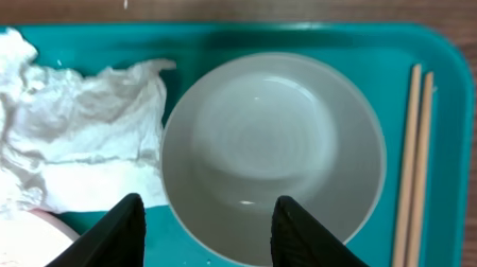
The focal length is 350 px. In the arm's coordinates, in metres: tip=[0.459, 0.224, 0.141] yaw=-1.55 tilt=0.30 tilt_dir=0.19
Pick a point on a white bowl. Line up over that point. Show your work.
White bowl: at (272, 136)
Spot straight below the gripper: (219, 114)
Offset right in the image ≈ 0.036 m
Offset up in the image ≈ -0.014 m
Image right, in the arm's axes = (cos(yaw), sin(yaw)) = (cos(-1.55), sin(-1.55)) = (0.021, -1.000)
Image up, in the arm's axes = (-sin(yaw), cos(yaw)) = (1.000, 0.021)
Move = offset right × image right + offset up × image up = 0.036 × (0.021, -1.000) + (-0.014) × (1.000, 0.021) = (-0.013, -0.036) m
New position = tip + move = (0.459, 0.224) + (-0.013, -0.036) = (0.446, 0.188) m
Distance to move = √((-0.013)² + (-0.036)²) = 0.038 m
Lined up to begin with (within 0.02 m)? 0.038 ≥ 0.02, so no
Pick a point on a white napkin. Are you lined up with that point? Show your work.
White napkin: at (44, 138)
Spot straight below the gripper: (219, 114)
Offset right in the image ≈ -0.102 m
Offset up in the image ≈ -0.009 m
Image right, in the arm's axes = (cos(yaw), sin(yaw)) = (cos(-1.55), sin(-1.55)) = (0.021, -1.000)
Image up, in the arm's axes = (-sin(yaw), cos(yaw)) = (1.000, 0.021)
Move = offset right × image right + offset up × image up = -0.102 × (0.021, -1.000) + (-0.009) × (1.000, 0.021) = (-0.011, 0.102) m
New position = tip + move = (0.459, 0.224) + (-0.011, 0.102) = (0.448, 0.326) m
Distance to move = √((-0.011)² + 0.102²) = 0.103 m
Lined up (within 0.02 m)? 0.103 ≥ 0.02, so no
